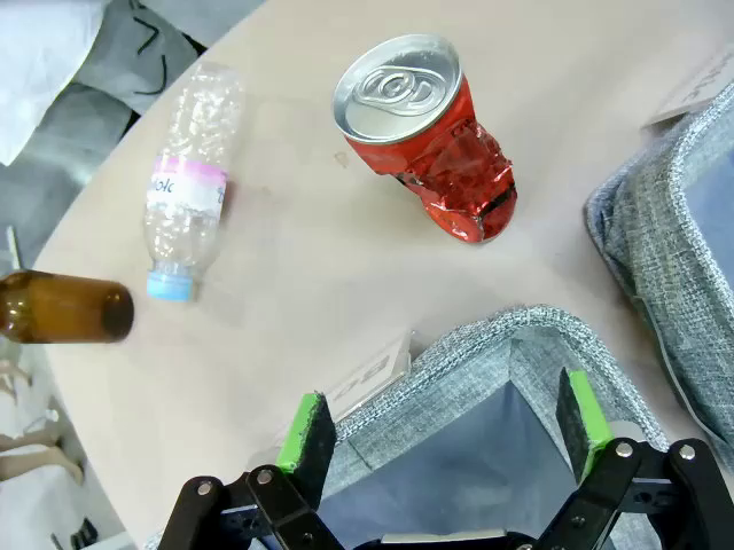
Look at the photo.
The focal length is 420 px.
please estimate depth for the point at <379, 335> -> 25.5 cm
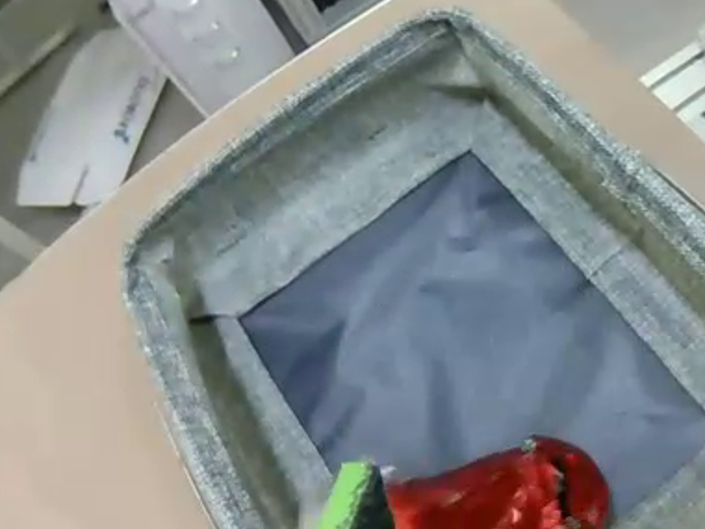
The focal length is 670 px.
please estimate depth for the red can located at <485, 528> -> 23.8 cm
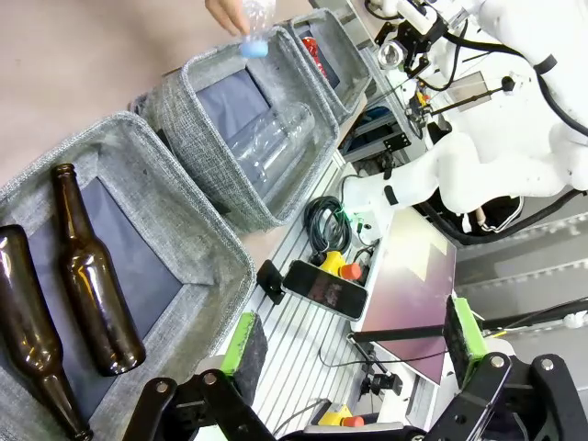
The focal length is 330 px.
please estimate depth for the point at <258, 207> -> 36.7 cm
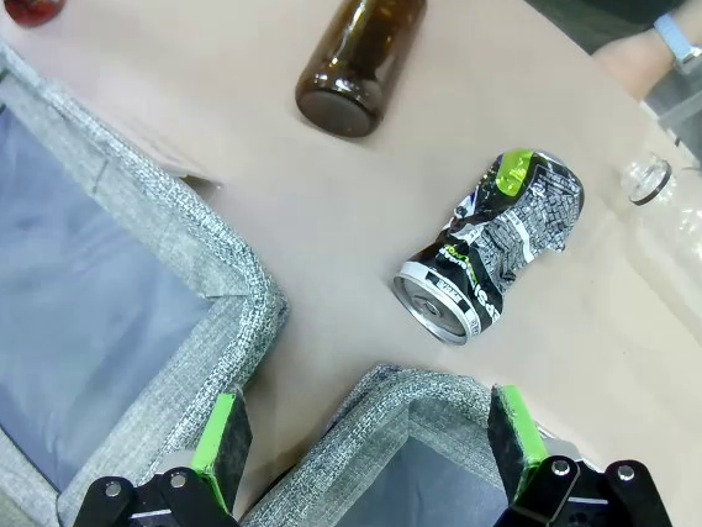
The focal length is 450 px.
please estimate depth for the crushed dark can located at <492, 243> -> 24.0 cm
